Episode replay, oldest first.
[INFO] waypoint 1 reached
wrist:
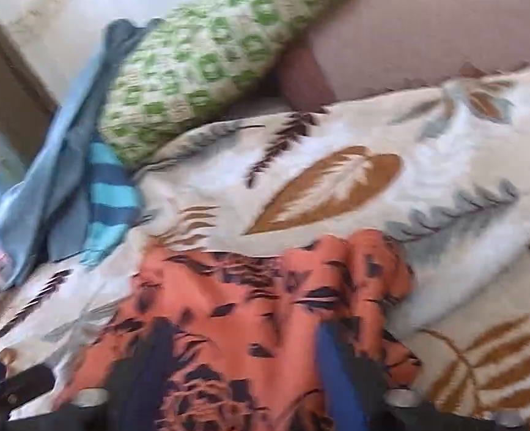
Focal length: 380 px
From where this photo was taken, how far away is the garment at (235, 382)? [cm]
18.6

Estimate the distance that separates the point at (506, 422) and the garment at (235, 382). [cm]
14.6

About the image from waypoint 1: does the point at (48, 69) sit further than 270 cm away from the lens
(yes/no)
No.

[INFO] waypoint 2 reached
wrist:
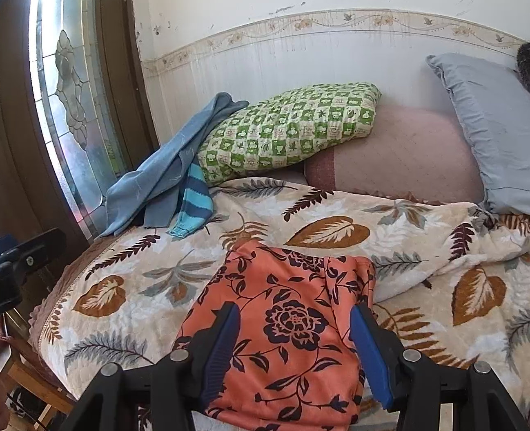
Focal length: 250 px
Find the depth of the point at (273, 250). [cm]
40.9

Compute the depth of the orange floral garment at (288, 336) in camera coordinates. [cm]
26.6

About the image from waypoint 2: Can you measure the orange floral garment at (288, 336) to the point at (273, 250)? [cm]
16.5

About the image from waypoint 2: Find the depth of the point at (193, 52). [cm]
98.3

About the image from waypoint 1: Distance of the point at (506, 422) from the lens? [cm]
6.6

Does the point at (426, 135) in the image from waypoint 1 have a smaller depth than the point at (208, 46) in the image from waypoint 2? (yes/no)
Yes.

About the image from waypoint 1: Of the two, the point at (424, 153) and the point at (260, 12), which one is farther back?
point at (260, 12)

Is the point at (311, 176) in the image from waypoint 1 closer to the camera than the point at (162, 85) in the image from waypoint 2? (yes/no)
Yes.

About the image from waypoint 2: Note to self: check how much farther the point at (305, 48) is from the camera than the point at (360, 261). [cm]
46.6

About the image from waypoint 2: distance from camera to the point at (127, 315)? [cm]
38.3

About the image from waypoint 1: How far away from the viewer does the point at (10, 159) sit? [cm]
97.5

